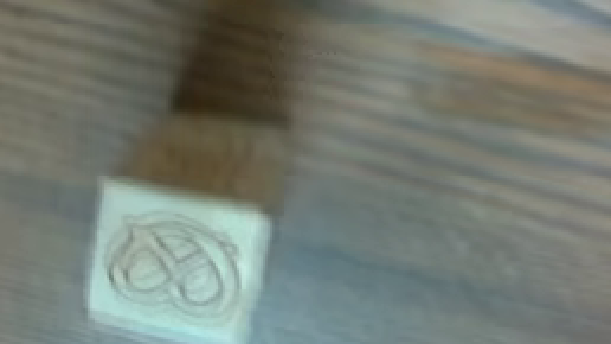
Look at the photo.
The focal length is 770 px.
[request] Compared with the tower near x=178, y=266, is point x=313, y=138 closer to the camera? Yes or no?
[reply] no
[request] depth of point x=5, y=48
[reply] 0.184 meters
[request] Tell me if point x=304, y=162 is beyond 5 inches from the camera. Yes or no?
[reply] yes
